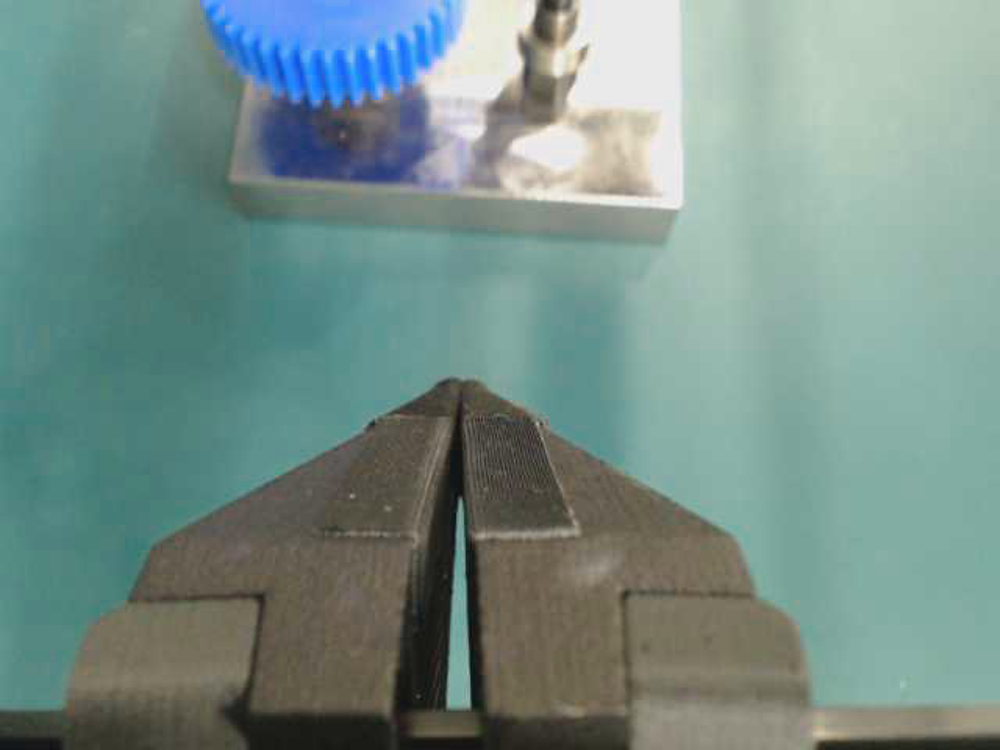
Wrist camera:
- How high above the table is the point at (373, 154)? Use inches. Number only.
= 0.8
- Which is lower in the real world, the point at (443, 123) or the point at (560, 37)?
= point at (443, 123)
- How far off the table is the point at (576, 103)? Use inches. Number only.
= 0.9
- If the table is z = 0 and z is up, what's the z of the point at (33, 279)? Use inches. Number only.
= 0.0
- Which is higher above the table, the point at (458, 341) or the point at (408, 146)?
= point at (408, 146)
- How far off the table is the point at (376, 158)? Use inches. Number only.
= 0.8
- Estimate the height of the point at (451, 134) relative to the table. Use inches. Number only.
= 0.8
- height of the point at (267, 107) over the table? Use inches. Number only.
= 0.8
